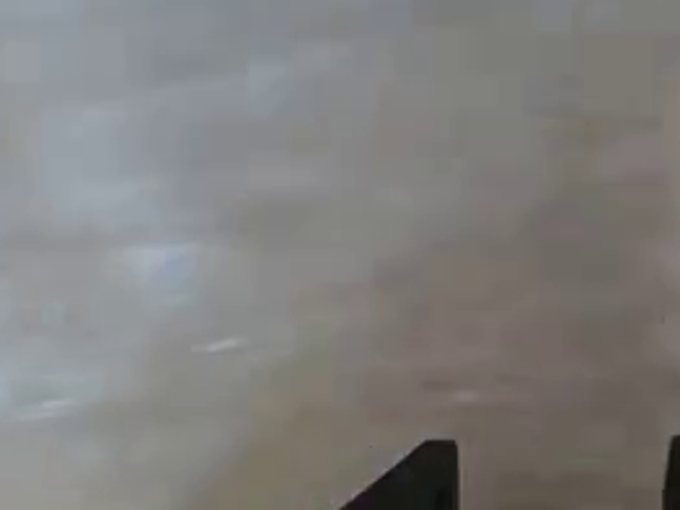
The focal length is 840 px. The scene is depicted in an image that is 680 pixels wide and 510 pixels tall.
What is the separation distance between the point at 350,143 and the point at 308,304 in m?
0.025

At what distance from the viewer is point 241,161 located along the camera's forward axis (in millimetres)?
133

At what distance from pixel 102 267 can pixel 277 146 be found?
0.031m

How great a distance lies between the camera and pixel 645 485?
0.109 meters

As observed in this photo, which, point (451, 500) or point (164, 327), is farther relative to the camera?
point (164, 327)

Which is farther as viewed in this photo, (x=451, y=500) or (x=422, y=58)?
(x=422, y=58)

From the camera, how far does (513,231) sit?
0.123 m

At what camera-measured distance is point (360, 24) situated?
0.136 m

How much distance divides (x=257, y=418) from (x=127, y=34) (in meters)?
0.064

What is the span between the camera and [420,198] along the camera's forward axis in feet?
0.415

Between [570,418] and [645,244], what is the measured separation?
0.028 m

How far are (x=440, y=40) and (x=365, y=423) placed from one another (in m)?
0.060

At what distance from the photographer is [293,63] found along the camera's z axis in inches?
5.35

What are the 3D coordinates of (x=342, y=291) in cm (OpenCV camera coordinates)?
(0.1, 0.5, 12.4)

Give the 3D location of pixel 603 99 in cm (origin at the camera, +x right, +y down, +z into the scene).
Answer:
(4.0, -2.4, 12.6)

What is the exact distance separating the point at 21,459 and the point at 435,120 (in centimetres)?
7.7

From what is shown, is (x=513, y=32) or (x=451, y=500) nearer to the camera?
(x=451, y=500)

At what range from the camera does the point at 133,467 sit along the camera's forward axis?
0.400ft

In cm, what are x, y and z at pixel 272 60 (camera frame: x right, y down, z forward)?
(-0.9, -2.9, 13.7)

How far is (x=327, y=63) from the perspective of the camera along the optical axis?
0.135 m

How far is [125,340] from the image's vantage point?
0.127m
